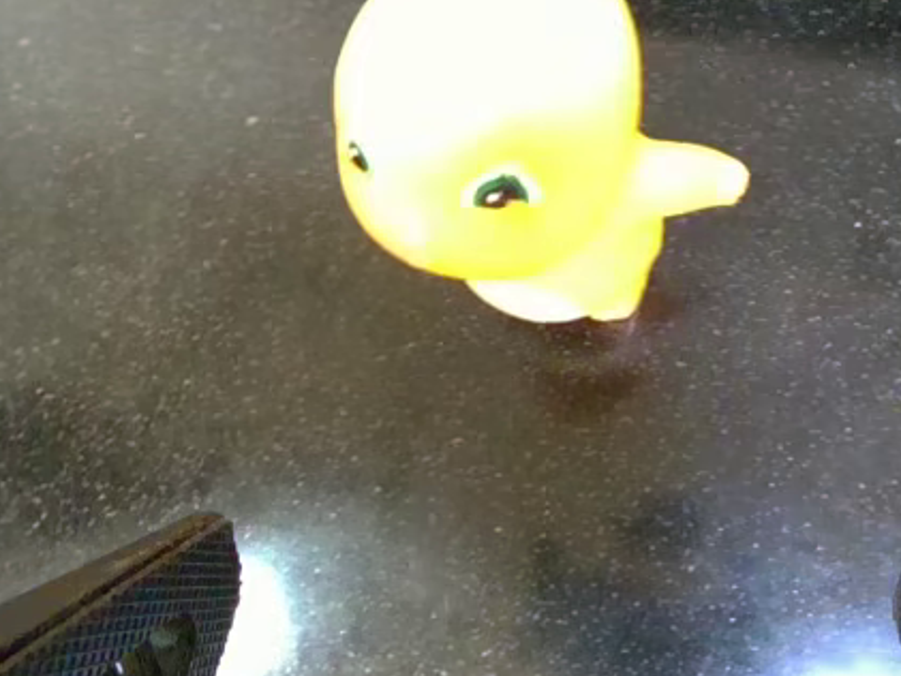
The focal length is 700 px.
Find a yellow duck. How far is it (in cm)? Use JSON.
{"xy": [514, 189], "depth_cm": 12.5}
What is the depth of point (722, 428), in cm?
22.9
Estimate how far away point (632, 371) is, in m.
0.239
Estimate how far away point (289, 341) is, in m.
0.264
